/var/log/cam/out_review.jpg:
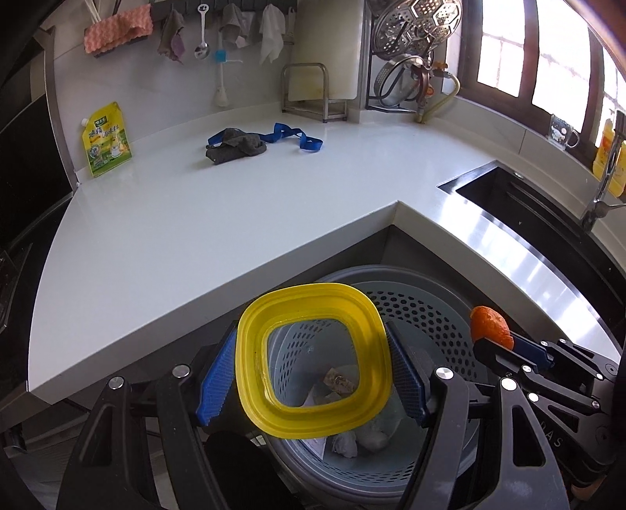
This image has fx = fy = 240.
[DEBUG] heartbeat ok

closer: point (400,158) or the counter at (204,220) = The counter at (204,220).
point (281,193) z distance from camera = 11.0 inches.
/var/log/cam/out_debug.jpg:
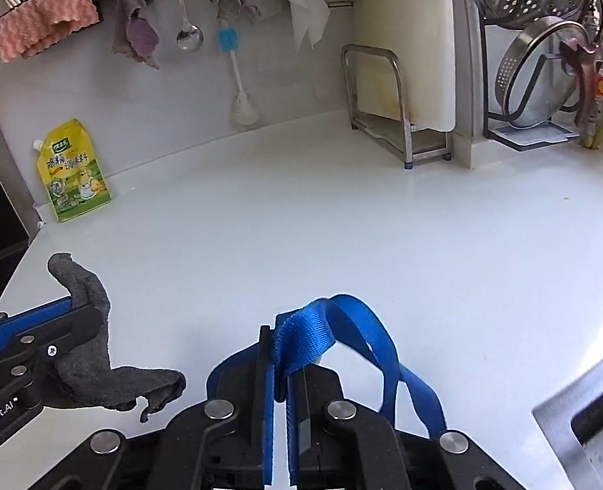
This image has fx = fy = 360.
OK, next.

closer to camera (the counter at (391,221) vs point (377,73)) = The counter at (391,221).
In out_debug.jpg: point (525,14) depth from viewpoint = 11.8 inches.
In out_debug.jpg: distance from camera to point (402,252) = 13.8 inches.
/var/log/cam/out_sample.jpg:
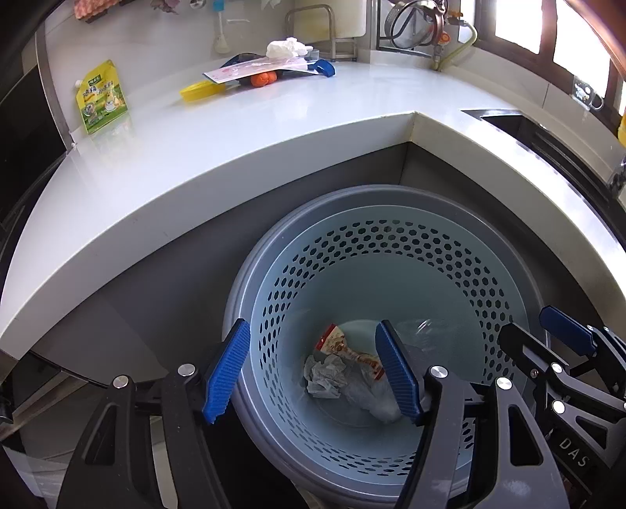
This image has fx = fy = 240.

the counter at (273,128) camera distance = 6.3 inches.
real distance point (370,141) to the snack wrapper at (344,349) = 11.5 inches.
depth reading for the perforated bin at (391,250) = 10.7 inches.
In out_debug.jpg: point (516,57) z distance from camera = 13.0 inches.
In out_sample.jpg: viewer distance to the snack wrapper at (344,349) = 13.9 inches.
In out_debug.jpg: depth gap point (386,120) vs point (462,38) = 7.4 inches.
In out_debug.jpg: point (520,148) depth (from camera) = 15.7 inches.
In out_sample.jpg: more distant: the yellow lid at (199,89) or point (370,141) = The yellow lid at (199,89).
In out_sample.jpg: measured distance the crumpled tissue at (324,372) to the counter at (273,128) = 12.3 inches.
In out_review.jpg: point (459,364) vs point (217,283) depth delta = 2.9 inches.
